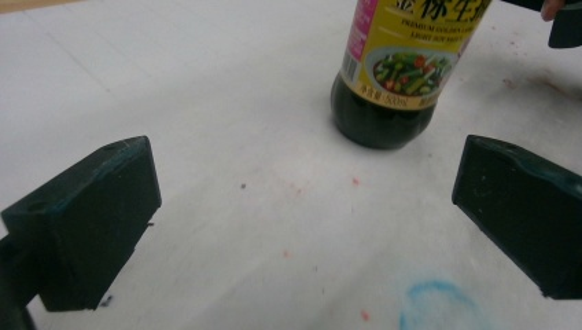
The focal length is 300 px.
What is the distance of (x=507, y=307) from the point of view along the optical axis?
187 millimetres

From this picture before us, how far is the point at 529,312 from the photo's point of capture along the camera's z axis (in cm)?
18.7

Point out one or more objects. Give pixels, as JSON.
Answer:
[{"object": "white tabletop", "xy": [206, 103]}, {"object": "dark sauce bottle", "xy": [394, 76]}]
